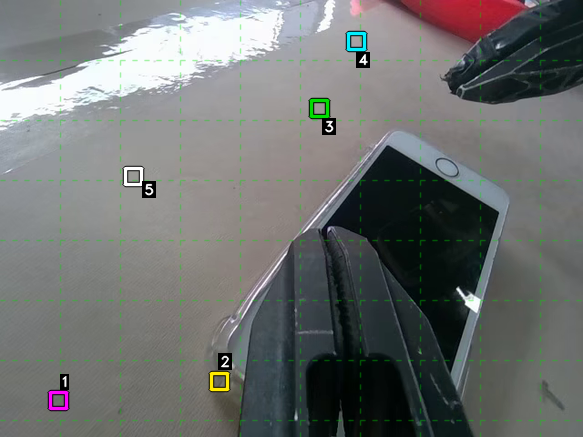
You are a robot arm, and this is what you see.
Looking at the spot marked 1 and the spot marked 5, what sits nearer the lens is the spot marked 1.
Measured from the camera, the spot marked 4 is 26.4 centimeters away.
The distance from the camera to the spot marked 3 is 18.5 centimeters.
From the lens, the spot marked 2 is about 8.7 centimeters away.
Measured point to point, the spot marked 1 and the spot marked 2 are 3.4 centimeters apart.
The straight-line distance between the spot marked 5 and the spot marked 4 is 21.0 centimeters.
